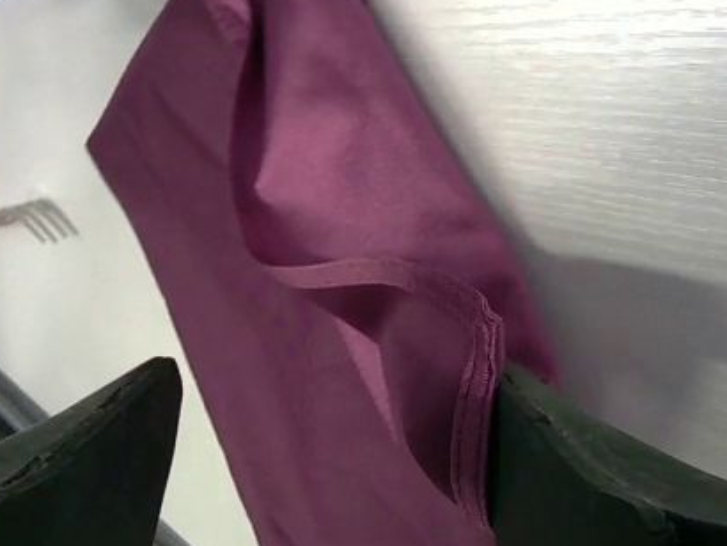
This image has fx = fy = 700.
- sensor-to-point at (405, 130) distance: 19.6 cm.
- range to the point at (690, 332): 16.1 cm.
- depth reading for the point at (426, 520): 22.7 cm.
- the point at (50, 366) observed depth: 47.4 cm.
- depth of the point at (75, 449): 9.2 cm.
- the point at (405, 114) distance from lens: 19.6 cm.
